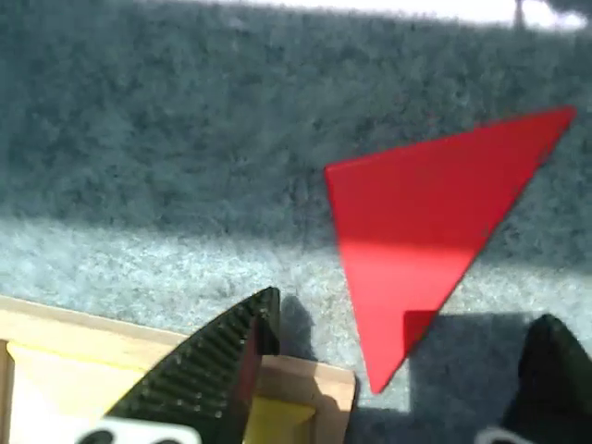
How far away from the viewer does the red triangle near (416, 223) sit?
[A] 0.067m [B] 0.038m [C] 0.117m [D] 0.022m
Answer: [C] 0.117m
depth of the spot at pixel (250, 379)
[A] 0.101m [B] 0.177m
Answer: [A] 0.101m
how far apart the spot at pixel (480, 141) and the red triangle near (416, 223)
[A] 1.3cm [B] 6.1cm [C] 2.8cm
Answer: [C] 2.8cm
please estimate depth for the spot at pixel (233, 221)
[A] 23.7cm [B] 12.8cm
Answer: [B] 12.8cm
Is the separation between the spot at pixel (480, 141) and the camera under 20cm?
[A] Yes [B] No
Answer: [A] Yes
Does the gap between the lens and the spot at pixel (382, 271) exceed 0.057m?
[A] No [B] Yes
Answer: [B] Yes
